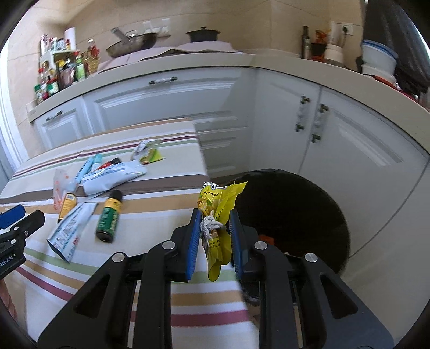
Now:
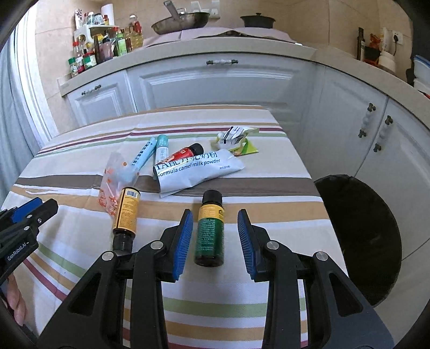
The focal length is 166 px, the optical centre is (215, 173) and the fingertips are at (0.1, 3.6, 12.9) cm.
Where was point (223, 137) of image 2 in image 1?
[136, 150]
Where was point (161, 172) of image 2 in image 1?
[83, 180]
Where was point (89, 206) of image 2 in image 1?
[48, 211]
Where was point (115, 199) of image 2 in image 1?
[61, 202]
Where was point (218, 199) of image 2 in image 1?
[117, 195]
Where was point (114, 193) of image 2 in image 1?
[60, 198]
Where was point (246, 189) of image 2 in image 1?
[144, 188]
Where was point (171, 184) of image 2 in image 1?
[92, 188]
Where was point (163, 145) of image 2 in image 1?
[96, 162]
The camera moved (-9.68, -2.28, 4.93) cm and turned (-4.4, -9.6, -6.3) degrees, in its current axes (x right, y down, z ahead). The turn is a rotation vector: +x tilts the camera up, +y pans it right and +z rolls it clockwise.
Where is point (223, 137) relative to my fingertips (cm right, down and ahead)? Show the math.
Match in image 1: (136, 150)
Lens distortion: too large to triangulate
Depth ~ 22.7 cm
Right of the camera = (x - centre x) * depth / focal length = (223 - 215) * 22.7 / 166 = 1.1 cm
Down from the camera = (y - centre y) * depth / focal length = (137 - 173) * 22.7 / 166 = -4.9 cm
Offset = (right, down, depth) - fingertips = (1.1, -4.9, 22.7) - (0.1, 3.6, 12.9) = (1.0, -8.5, 9.8) cm
Would the fingertips close on that exact spot? no
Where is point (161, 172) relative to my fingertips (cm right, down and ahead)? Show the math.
Match in image 1: (83, 180)
Lens distortion: too large to triangulate
Depth ~ 15.5 cm
Right of the camera ~ -5.3 cm
Down from the camera ~ 0.0 cm
Offset = (right, down, depth) - fingertips = (-5.3, 0.0, 15.5) - (0.1, 3.6, 12.9) = (-5.4, -3.6, 2.6) cm
Would the fingertips close on that exact spot? no
